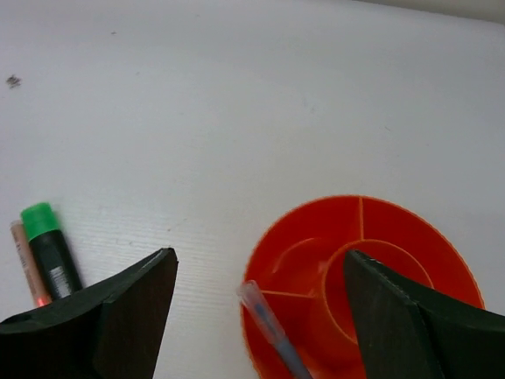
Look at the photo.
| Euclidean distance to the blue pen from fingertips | 2 inches. |
